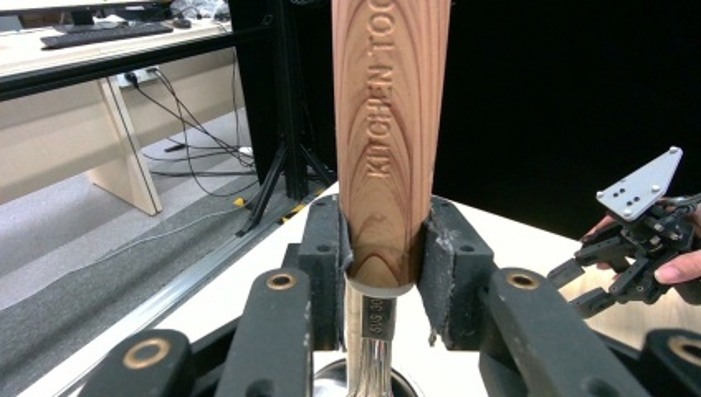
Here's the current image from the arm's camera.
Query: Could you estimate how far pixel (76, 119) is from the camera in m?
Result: 1.21 metres.
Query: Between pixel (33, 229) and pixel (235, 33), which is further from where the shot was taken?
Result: Pixel (33, 229).
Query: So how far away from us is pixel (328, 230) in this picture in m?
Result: 0.09 metres.
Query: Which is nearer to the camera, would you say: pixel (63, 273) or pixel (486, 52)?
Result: Pixel (486, 52).
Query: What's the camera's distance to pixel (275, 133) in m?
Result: 1.52 metres.
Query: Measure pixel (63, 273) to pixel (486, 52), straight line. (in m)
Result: 1.56 metres.
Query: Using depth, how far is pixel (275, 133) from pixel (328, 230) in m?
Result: 1.49 metres.
